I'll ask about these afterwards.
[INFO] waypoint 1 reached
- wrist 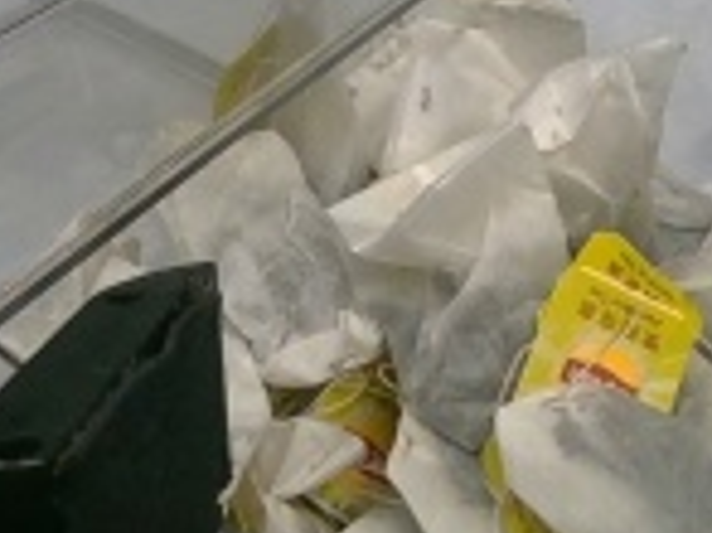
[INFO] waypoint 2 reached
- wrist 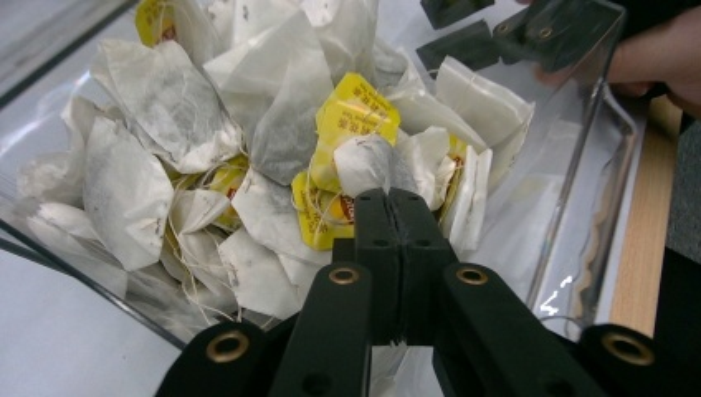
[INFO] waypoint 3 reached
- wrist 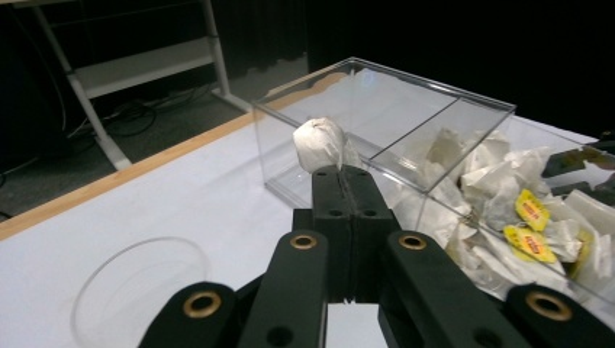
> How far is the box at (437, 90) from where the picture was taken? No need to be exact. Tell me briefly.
It's about 31 cm away.
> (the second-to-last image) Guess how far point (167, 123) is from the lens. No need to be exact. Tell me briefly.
Looks like 12 cm.
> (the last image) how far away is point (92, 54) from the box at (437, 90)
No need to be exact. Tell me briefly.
187 cm
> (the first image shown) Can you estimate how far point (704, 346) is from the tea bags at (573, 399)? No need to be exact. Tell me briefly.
roughly 4 cm
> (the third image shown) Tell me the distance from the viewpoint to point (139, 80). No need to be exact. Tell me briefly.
Approximately 169 cm.
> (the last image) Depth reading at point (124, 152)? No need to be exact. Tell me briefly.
Looks like 152 cm.
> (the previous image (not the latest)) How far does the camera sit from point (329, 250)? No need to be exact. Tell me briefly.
About 10 cm from the camera.
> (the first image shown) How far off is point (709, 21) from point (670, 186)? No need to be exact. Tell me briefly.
Close to 3 cm.
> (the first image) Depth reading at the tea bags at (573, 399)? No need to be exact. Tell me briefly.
It's about 17 cm away.
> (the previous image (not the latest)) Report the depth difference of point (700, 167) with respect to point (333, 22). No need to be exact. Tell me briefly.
Roughly 83 cm farther from the camera.
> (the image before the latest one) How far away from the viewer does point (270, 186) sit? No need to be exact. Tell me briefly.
About 12 cm.
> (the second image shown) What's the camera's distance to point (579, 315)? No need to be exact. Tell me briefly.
17 cm.
